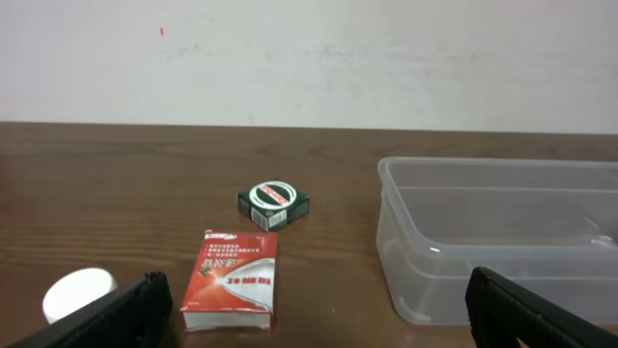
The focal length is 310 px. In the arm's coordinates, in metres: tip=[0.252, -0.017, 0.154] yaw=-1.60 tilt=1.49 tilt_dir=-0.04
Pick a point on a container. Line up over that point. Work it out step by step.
Container: pixel (516, 217)
Where the gripper would land: below the image
Offset right in the image ≈ 0.237 m
Offset up in the image ≈ 0.209 m
Image right, in the arm's axes = (cos(yaw), sin(yaw)) = (cos(-1.60), sin(-1.60)) = (-0.029, -1.000)
Image up, in the arm's axes = (-sin(yaw), cos(yaw)) = (1.000, -0.029)
Move = offset right × image right + offset up × image up = 0.237 × (-0.029, -1.000) + 0.209 × (1.000, -0.029) = (0.202, -0.243) m
Goal = tip + move = (0.252, -0.017) + (0.202, -0.243) = (0.454, -0.260) m
Length of the move = √(0.202² + (-0.243)²) = 0.316 m
Already lined up (within 0.02 m)? 0.316 ≥ 0.02, so no
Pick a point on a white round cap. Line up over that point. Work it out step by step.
White round cap: pixel (89, 283)
Where the gripper would land: below the image
Offset right in the image ≈ -0.113 m
Offset up in the image ≈ 0.047 m
Image right, in the arm's axes = (cos(yaw), sin(yaw)) = (cos(-1.60), sin(-1.60)) = (-0.029, -1.000)
Image up, in the arm's axes = (-sin(yaw), cos(yaw)) = (1.000, -0.029)
Move = offset right × image right + offset up × image up = -0.113 × (-0.029, -1.000) + 0.047 × (1.000, -0.029) = (0.050, 0.112) m
Goal = tip + move = (0.252, -0.017) + (0.050, 0.112) = (0.302, 0.095) m
Length of the move = √(0.050² + 0.112²) = 0.123 m
Already lined up (within 0.02 m)? 0.123 ≥ 0.02, so no
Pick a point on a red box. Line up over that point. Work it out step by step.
Red box: pixel (228, 298)
Where the gripper would land: below the image
Offset right in the image ≈ -0.057 m
Offset up in the image ≈ 0.098 m
Image right, in the arm's axes = (cos(yaw), sin(yaw)) = (cos(-1.60), sin(-1.60)) = (-0.029, -1.000)
Image up, in the arm's axes = (-sin(yaw), cos(yaw)) = (1.000, -0.029)
Move = offset right × image right + offset up × image up = -0.057 × (-0.029, -1.000) + 0.098 × (1.000, -0.029) = (0.100, 0.054) m
Goal = tip + move = (0.252, -0.017) + (0.100, 0.054) = (0.352, 0.037) m
Length of the move = √(0.100² + 0.054²) = 0.114 m
Already lined up (within 0.02 m)? 0.114 ≥ 0.02, so no
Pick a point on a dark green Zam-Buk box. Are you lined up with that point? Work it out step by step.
Dark green Zam-Buk box: pixel (273, 204)
Where the gripper would land: below the image
Offset right in the image ≈ -0.035 m
Offset up in the image ≈ 0.228 m
Image right, in the arm's axes = (cos(yaw), sin(yaw)) = (cos(-1.60), sin(-1.60)) = (-0.029, -1.000)
Image up, in the arm's axes = (-sin(yaw), cos(yaw)) = (1.000, -0.029)
Move = offset right × image right + offset up × image up = -0.035 × (-0.029, -1.000) + 0.228 × (1.000, -0.029) = (0.229, 0.028) m
Goal = tip + move = (0.252, -0.017) + (0.229, 0.028) = (0.481, 0.011) m
Length of the move = √(0.229² + 0.028²) = 0.231 m
Lined up (within 0.02 m)? 0.231 ≥ 0.02, so no
